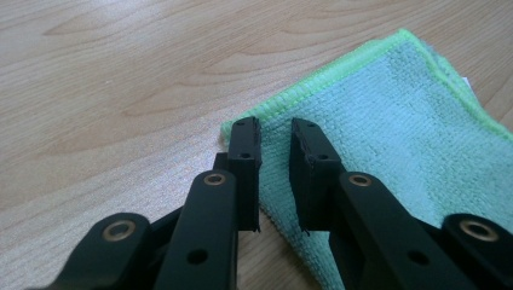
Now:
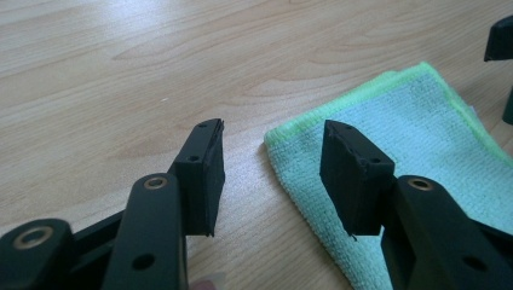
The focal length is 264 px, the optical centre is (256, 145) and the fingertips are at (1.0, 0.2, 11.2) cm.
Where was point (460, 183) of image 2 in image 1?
[445, 168]
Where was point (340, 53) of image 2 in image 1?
[318, 21]
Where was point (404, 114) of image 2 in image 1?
[385, 91]
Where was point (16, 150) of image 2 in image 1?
out of view
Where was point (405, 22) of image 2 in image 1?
out of view
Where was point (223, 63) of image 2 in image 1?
[179, 36]
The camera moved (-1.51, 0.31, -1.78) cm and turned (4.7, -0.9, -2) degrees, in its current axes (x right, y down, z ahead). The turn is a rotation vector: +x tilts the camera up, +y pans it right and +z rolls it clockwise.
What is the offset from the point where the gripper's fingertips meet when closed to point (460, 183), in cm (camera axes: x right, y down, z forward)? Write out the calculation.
In image 1: (445, 168)
Lens distortion: small
Without the rotation = (445, 168) rotated by (-4.7, 0.9, 2) degrees = (452, 197)
Shift in y = 197 − 183 = 14 px
Pixels from centre = 197 − 145 = 52 px
Depth = (focal length × move down − pixels from centre × move ahead) / shift = (264 × 0.31 − 52 × (-1.78)) / 14 = (81.84 − (-92.56)) / 14 = 174.4 / 14 = 12.5 cm
Right of the camera = (x − centre x) × depth / focal length = (460 − 256) × 12.5 / 264 = 9.7 cm
Down from the camera = (y − centre y) × depth / focal length = (183 − 145) × 12.5 / 264 = 1.8 cm
Offset = (right, down, depth) − fingertips = (9.7, 1.8, 12.5) − (1.0, 0.2, 11.2) = (8.7, 1.6, 1.3) cm
Would closing now pinch that exact spot? no
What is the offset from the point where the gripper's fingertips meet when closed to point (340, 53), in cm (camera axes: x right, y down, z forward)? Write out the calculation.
In image 1: (318, 21)
Lens distortion: small
Without the rotation = (318, 21) rotated by (-4.7, 0.9, 2) degrees = (324, 48)
Shift in x = 324 − 340 = -16 px
Pixels from centre = 324 − 256 = 68 px
Depth = (focal length × move right − pixels from centre × move ahead) / shift = (264 × (-1.51) − 68 × (-1.78)) / (-16) = (-398.64 − (-121.04)) / (-16) = -277.6 / (-16) = 17.4 cm
Right of the camera = (x − centre x) × depth / focal length = (340 − 256) × 17.4 / 264 = 5.5 cm
Down from the camera = (y − centre y) × depth / focal length = (53 − 145) × 17.4 / 264 = -6.1 cm
Offset = (right, down, depth) − fingertips = (5.5, -6.1, 17.4) − (1.0, 0.2, 11.2) = (4.5, -6.3, 6.2) cm
Would closing now pinch that exact spot? no
